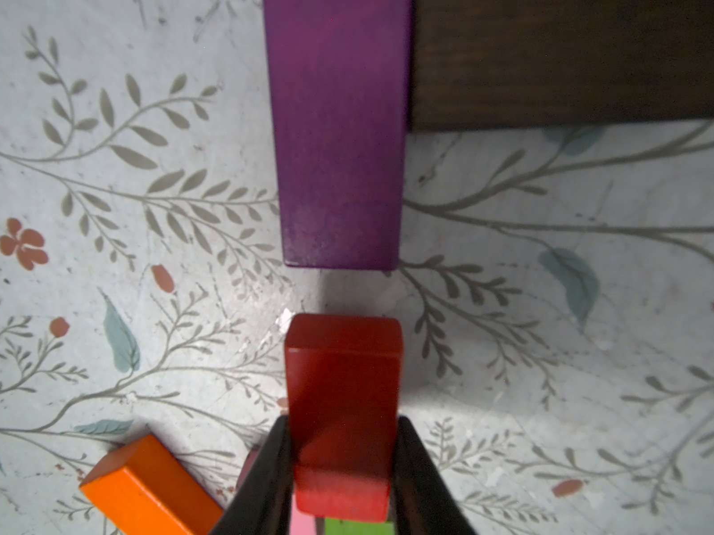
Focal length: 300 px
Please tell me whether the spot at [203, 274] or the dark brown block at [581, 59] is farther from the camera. spot at [203, 274]
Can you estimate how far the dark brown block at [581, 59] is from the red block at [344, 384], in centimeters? 7.9
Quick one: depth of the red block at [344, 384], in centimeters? 7.4
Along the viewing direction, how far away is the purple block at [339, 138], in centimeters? 6.3
